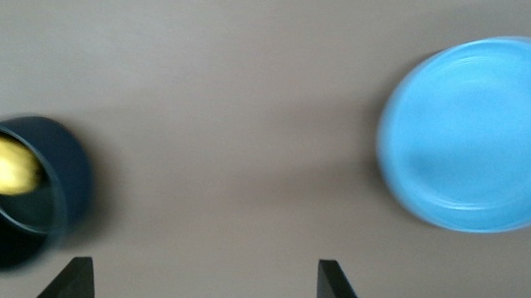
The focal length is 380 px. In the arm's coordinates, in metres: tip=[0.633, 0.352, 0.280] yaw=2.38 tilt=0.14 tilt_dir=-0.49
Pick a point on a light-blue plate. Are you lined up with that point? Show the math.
Light-blue plate: at (462, 146)
Spot straight below the gripper: (255, 143)
Gap right in the image ≈ 0.221 m
Gap up in the image ≈ 0.001 m
Image right, in the arm's axes = (cos(yaw), sin(yaw)) = (cos(2.38), sin(2.38)) = (-0.724, 0.690)
Image up, in the arm's axes = (-sin(yaw), cos(yaw)) = (-0.690, -0.724)
Move = gap right × image right + gap up × image up = 0.221 × (-0.724, 0.690) + 0.001 × (-0.690, -0.724) = (-0.161, 0.152) m
New position = tip + move = (0.633, 0.352) + (-0.161, 0.152) = (0.472, 0.504) m
Length of the move = √((-0.161)² + 0.152²) = 0.221 m
Lined up (within 0.02 m)? 0.221 ≥ 0.02, so no
